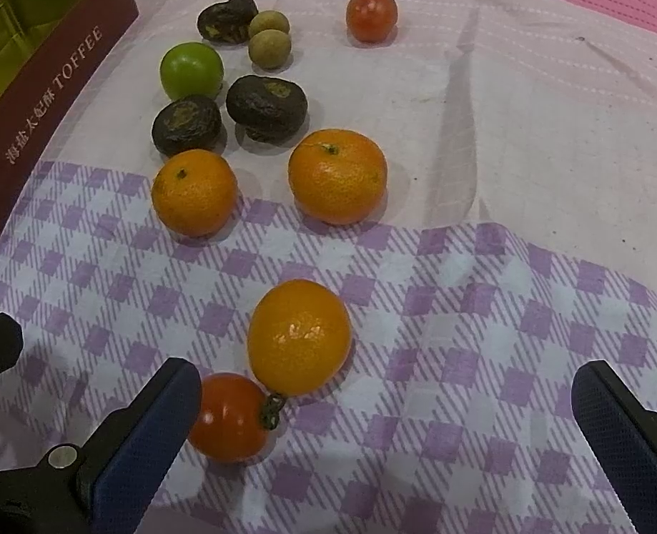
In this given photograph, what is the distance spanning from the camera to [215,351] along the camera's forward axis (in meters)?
0.172

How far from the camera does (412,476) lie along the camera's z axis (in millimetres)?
134

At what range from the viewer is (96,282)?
0.190 metres

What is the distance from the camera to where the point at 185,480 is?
0.494 feet

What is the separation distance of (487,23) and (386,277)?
0.193 metres

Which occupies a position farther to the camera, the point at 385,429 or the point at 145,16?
the point at 145,16

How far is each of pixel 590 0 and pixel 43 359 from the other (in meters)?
0.445

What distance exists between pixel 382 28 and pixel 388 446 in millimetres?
223

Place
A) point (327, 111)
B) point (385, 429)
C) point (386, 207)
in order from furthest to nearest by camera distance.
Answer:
1. point (327, 111)
2. point (386, 207)
3. point (385, 429)

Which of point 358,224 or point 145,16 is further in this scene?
point 145,16

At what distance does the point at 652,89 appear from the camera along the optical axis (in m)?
0.207

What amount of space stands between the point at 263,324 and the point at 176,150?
0.354 feet

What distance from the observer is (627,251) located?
0.170 meters

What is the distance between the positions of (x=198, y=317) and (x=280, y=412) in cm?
5.2

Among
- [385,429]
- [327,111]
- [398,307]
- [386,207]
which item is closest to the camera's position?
[385,429]

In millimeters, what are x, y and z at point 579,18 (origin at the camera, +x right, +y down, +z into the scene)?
(177, -179, 242)

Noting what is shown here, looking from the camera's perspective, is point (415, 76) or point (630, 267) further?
point (415, 76)

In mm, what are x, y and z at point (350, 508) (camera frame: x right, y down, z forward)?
(6, 87, 142)

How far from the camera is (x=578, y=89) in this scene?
213 mm

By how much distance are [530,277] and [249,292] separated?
0.114 m

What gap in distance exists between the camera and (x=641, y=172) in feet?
0.614

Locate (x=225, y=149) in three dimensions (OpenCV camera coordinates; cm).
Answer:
(-5.4, -5.9, 21.7)

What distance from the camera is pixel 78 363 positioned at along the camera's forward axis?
0.173 m
